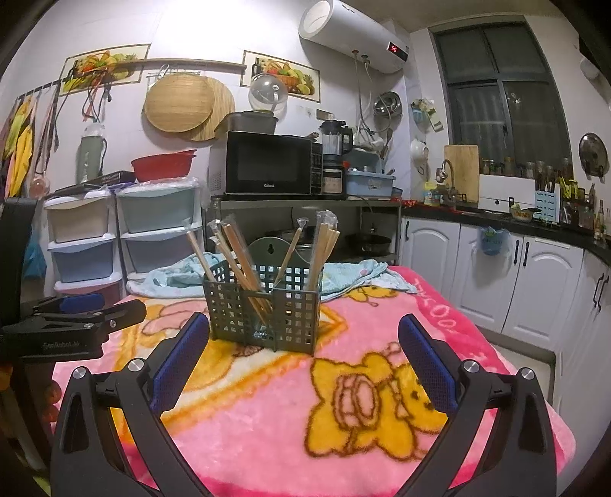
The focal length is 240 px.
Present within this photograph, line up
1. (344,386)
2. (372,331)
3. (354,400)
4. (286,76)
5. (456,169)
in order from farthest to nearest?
(456,169), (286,76), (372,331), (344,386), (354,400)

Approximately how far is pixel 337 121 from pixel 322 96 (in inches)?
19.80

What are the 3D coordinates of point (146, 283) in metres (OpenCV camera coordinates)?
(-0.427, 0.087, 0.529)

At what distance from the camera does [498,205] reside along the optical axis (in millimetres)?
1280

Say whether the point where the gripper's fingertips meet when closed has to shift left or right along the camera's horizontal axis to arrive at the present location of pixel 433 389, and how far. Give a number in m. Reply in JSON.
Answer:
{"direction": "right", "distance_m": 0.048}

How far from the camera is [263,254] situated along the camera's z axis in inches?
15.12

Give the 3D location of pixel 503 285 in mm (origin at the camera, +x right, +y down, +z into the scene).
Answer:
(1097, 188, 927)

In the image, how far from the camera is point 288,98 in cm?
127.3

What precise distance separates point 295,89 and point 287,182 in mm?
829

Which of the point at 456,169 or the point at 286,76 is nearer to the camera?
the point at 286,76

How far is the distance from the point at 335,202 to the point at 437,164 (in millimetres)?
1223

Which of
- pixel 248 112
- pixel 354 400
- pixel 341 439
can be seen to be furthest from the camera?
pixel 248 112

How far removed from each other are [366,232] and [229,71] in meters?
1.473

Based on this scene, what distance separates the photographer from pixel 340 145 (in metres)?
1.144

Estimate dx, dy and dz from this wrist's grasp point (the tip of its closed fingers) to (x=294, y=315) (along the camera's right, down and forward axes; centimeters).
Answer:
(-1.4, 5.3, 19.0)

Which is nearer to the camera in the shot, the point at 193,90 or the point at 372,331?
the point at 372,331

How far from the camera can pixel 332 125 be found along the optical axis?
1.116 m

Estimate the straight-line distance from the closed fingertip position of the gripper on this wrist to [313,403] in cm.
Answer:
17.6

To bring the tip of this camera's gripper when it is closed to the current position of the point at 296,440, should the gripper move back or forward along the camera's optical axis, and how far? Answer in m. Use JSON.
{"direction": "forward", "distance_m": 0.050}

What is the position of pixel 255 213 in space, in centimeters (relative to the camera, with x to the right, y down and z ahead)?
(-27.4, -21.1, 130.6)

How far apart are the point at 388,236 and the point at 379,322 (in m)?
1.278

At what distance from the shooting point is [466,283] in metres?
1.131

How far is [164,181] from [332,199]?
0.787 metres

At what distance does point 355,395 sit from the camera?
244mm

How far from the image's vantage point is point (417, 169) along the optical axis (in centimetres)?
168.6

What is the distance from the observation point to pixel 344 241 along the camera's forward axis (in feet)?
5.399
